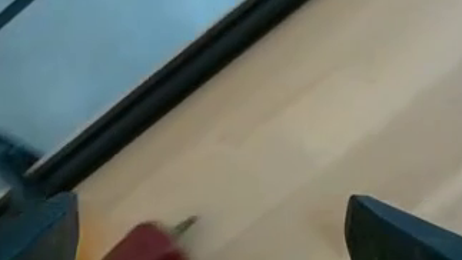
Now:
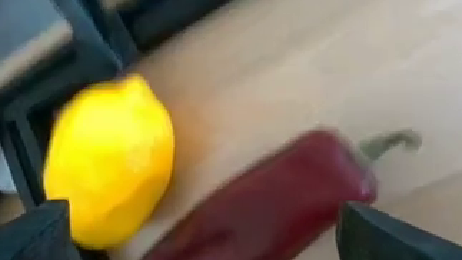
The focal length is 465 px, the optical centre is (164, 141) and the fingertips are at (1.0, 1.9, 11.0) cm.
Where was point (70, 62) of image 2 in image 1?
[8, 212]
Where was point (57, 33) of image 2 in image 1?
out of view
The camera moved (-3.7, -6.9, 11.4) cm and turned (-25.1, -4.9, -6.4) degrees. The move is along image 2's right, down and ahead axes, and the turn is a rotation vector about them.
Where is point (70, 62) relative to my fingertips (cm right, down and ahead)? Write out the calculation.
In image 1: (8, 212)
Lens distortion: small
With the camera's turn undone = (8, 212) rotated by (25.1, 4.9, 6.4) degrees = (51, -11)
Disparity in y = -11 − 62 = -73 px
Pixels from centre = -11 − 141 = -152 px
Depth = (focal length × move down − pixels from centre × move ahead) ÷ disparity = (465 × (-6.9) − (-152) × 11.4) ÷ (-73) = (-3208.5 − (-1732.8)) ÷ (-73) = -1475.7 ÷ (-73) = 20.2 cm
Right of the camera = (x − centre x) × depth ÷ focal length = (70 − 164) × 20.2 ÷ 465 = -4.1 cm
Down from the camera = (y − centre y) × depth ÷ focal length = (62 − 141) × 20.2 ÷ 465 = -3.4 cm
From the fingertips = (right, down, depth) − fingertips = (-4.1, -3.4, 20.2) − (1.0, 1.9, 11.0) = (-5.1, -5.3, 9.2) cm
Between the fingers? no
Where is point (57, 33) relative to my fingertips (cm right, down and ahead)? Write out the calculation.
In image 1: out of view, so can't triangulate
Estimated depth ≈ 19.9 cm
Right of the camera = (x − centre x) × depth ÷ focal length = (57 − 164) × 19.9 ÷ 465 = -4.6 cm
Down from the camera = (y − centre y) × depth ÷ focal length = (33 − 141) × 19.9 ÷ 465 = -4.6 cm
From the fingertips = (right, down, depth) − fingertips = (-4.6, -4.6, 19.9) − (1.0, 1.9, 11.0) = (-5.6, -6.5, 8.9) cm
Between the fingers? no
